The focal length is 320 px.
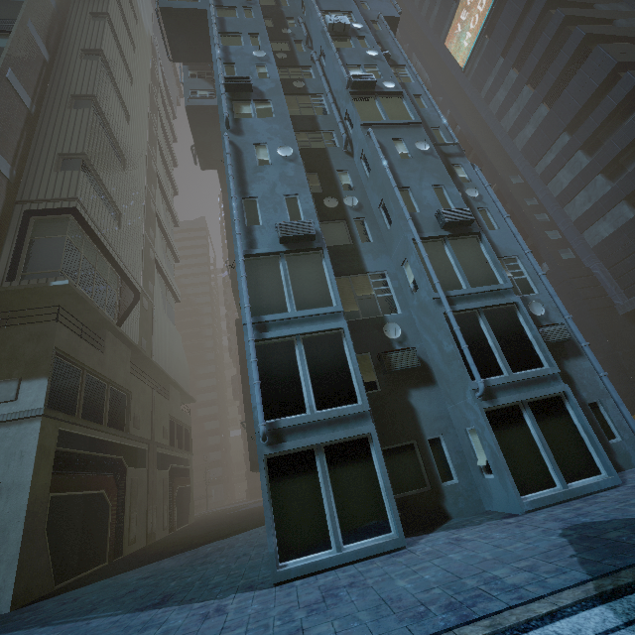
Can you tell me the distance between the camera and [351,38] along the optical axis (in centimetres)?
1775

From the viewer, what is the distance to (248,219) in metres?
11.2

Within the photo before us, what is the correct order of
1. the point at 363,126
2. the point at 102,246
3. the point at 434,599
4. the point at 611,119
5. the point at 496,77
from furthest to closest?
the point at 496,77 > the point at 611,119 > the point at 102,246 > the point at 363,126 > the point at 434,599

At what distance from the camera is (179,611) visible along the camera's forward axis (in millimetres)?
6367

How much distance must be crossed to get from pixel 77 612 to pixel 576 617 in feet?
35.4

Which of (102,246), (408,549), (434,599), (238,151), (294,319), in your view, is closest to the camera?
(434,599)

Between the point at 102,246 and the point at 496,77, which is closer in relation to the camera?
the point at 102,246

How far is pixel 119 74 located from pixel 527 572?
129 feet

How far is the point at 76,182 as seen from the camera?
1811cm

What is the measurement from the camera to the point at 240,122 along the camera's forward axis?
1337 cm

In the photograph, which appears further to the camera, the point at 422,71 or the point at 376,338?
the point at 422,71

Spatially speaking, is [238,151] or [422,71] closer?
[238,151]

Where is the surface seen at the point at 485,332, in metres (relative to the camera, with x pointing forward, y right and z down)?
(10.02, 5.31, 0.49)

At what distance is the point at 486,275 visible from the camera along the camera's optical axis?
1116cm

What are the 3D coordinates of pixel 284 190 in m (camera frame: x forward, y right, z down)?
(11.80, -1.24, -4.70)

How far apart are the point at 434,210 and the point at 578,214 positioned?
896 inches

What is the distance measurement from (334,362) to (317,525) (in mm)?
3956

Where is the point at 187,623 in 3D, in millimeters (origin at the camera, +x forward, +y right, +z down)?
(5648, -2321, 5445)

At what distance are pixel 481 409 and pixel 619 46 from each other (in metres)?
32.2

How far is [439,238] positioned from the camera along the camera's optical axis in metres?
11.6

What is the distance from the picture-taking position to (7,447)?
11828 millimetres

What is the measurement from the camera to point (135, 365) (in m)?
22.2

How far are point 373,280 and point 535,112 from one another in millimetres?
29711
